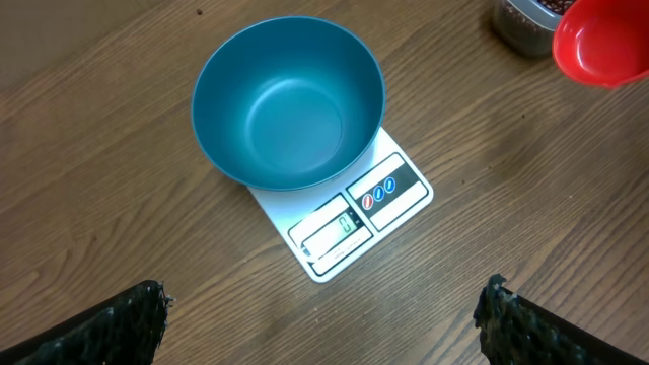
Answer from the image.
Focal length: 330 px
Prompt: Which direction on screen, down or up, brings the blue bowl at x=289, y=97 to the white scale at x=335, y=217?
Response: down

Prompt: Is the blue bowl at x=289, y=97 too wide for the fingers, given they open to 8 cm? Reply YES or NO.
Response: YES

